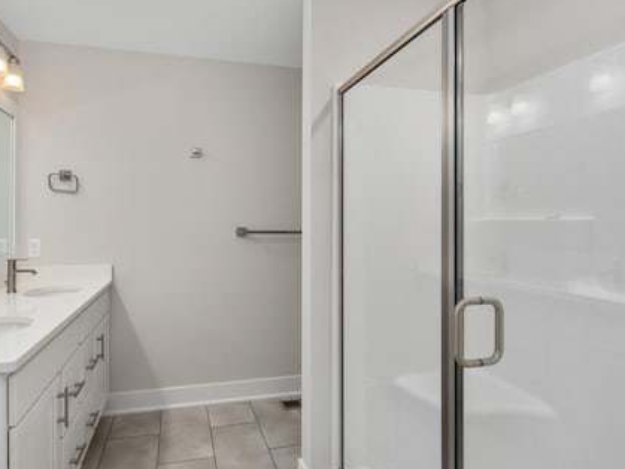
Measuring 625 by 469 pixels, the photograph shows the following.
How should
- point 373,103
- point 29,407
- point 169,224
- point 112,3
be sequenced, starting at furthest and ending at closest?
point 169,224 → point 112,3 → point 373,103 → point 29,407

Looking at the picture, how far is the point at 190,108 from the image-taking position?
247 cm

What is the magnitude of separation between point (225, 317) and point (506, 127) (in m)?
2.14

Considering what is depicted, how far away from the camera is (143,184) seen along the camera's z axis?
94.2 inches

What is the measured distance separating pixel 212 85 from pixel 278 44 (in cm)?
54

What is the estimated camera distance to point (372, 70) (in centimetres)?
147

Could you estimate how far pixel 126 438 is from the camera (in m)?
2.11

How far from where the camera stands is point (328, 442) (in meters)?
1.79

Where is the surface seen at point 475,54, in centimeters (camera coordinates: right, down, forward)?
(44, -50, 108)

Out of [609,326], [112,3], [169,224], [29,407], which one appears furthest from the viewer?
[169,224]

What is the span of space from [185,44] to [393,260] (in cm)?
195

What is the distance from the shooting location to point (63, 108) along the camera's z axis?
2.19 m

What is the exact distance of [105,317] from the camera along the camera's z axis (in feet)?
7.16

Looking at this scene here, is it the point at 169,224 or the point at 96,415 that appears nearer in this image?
the point at 96,415

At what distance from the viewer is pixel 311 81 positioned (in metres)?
1.70

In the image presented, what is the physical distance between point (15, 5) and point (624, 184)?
266 centimetres

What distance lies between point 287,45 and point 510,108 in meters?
1.80

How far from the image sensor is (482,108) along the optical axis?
1.07 meters

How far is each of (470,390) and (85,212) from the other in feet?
7.59

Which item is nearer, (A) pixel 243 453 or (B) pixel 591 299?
(B) pixel 591 299

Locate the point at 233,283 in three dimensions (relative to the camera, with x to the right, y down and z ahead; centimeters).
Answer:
(-58, 34, 263)

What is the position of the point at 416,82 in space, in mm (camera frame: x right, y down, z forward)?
(336, -506, 1267)

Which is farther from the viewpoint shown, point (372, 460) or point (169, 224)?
point (169, 224)
